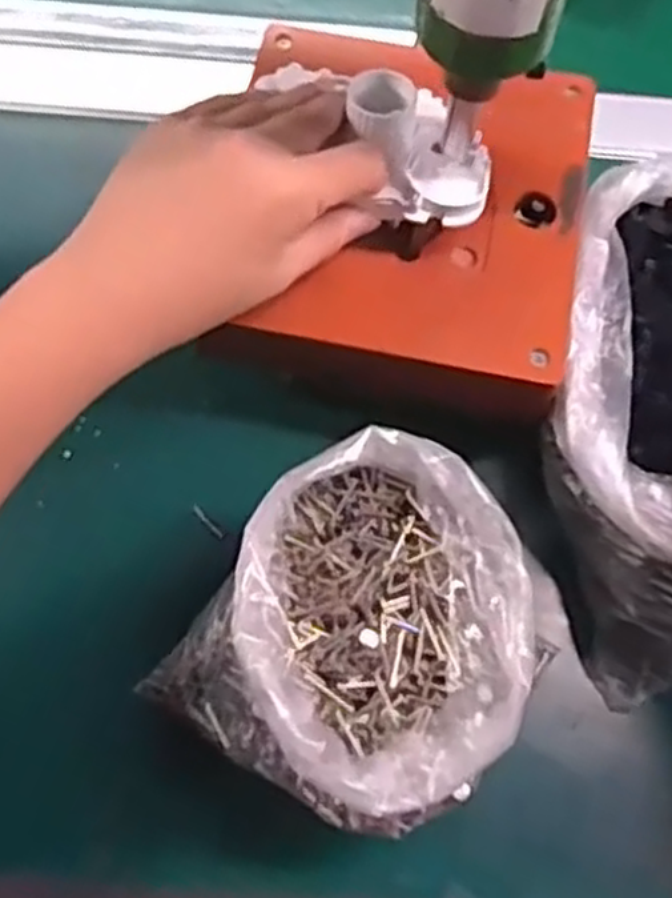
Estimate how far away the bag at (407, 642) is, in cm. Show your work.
Opposite edges: (453, 451), (244, 767)
Real span ≈ 13.7 cm
Span in pixels = sqrt((453 - 244)^2 + (767 - 451)^2) = 379 px
Focal length ≈ 960 px
Depth = focal length * real span / span in pixels = 960 * 13.7 / 379 = 34.7 cm
